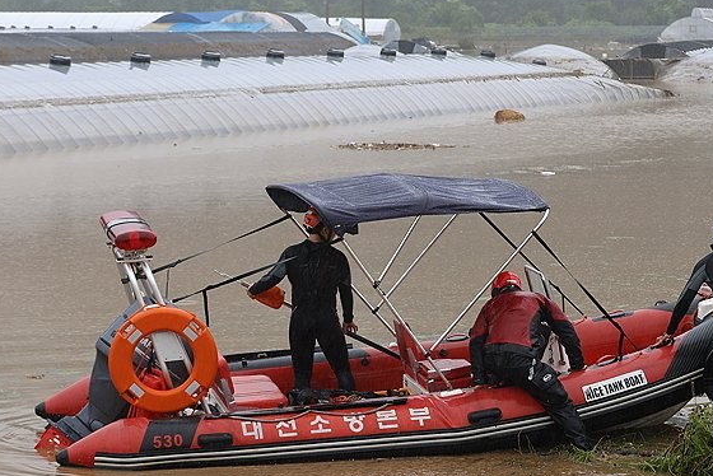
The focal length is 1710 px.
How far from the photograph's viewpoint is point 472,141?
3793 centimetres

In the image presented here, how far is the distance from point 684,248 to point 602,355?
26.4 feet

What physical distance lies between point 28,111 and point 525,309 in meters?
27.2

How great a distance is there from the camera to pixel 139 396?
11.3 m

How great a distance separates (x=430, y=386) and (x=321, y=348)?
2.88 feet

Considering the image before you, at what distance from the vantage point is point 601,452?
11.4 m

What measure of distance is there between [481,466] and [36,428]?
3285 mm

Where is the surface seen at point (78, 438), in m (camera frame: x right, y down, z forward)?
(-1.87, 1.35, 11.49)

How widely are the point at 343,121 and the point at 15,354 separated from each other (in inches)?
1119

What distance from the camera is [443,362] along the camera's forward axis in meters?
12.8

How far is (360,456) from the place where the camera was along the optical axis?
11252 millimetres

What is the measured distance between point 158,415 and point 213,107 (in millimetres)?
30093

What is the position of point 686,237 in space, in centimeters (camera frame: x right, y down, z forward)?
(418, -1, 2168)

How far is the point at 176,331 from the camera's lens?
37.1 feet

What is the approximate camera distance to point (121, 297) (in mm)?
18026

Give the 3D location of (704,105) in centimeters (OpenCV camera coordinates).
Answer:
(1040, -397, 5124)

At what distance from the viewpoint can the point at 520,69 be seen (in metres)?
55.0

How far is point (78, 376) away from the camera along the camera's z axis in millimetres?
14078

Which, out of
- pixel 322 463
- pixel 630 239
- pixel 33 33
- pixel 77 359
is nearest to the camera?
pixel 322 463

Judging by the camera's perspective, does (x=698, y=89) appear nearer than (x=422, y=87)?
No

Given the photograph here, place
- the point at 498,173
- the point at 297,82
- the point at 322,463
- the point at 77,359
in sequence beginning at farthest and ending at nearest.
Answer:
the point at 297,82
the point at 498,173
the point at 77,359
the point at 322,463

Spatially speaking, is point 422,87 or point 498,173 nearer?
point 498,173
